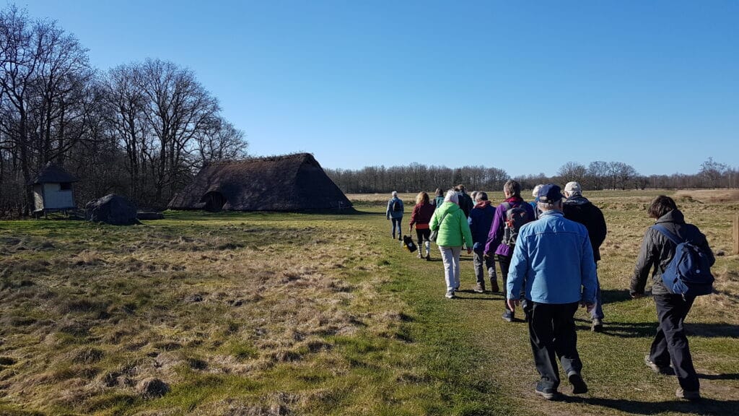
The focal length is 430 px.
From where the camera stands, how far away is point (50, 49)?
99.3 ft

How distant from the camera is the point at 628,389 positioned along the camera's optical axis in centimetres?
405

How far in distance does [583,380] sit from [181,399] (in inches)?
148

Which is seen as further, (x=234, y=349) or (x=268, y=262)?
(x=268, y=262)

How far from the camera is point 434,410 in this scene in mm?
3631

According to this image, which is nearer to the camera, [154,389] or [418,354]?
[154,389]

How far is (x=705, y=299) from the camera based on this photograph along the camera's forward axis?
651 centimetres

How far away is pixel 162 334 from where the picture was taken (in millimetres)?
5594

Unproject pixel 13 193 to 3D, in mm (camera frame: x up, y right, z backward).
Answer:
(959, -24270, -29250)

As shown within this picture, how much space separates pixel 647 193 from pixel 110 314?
64.9 meters

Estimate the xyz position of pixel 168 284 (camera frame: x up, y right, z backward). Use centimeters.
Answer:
(-152, -398, -849)

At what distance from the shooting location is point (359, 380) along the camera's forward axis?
4.18 meters

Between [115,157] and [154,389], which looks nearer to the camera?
[154,389]

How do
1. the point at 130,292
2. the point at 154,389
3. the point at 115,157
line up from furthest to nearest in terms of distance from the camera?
the point at 115,157
the point at 130,292
the point at 154,389

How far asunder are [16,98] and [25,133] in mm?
2397

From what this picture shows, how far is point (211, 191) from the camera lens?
1508 inches

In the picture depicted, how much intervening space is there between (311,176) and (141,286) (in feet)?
100

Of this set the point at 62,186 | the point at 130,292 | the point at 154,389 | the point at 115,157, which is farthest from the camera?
the point at 115,157

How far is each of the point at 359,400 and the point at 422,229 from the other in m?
7.96

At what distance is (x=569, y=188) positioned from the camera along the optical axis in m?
6.07

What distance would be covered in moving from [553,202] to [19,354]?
6107 millimetres

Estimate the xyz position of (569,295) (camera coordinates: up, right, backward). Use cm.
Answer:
(-77, 177, -380)

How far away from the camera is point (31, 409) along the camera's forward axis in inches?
144
